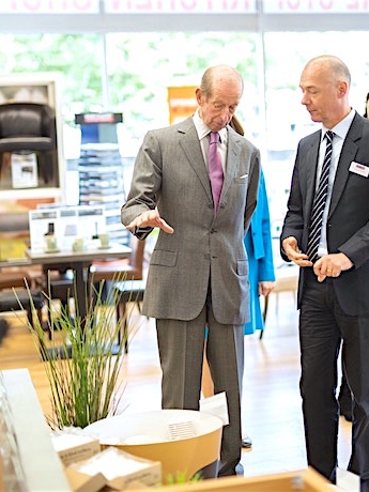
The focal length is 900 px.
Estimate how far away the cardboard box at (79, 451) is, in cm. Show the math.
Edge pixels: (57, 455), (97, 439)
Actual size ≈ 9.7 cm
Size in pixels = sqrt((97 - 57)^2 + (455 - 439)^2) = 43 px
Depth = focal length * actual size / size in pixels = 900 * 9.7 / 43 = 203.0 cm
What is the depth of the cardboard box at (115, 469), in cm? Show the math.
Edge pixels: (69, 467), (161, 483)
Actual size ≈ 19.3 cm
Size in pixels = sqrt((161 - 69)^2 + (483 - 467)^2) = 93 px
Depth = focal length * actual size / size in pixels = 900 * 19.3 / 93 = 186.8 cm
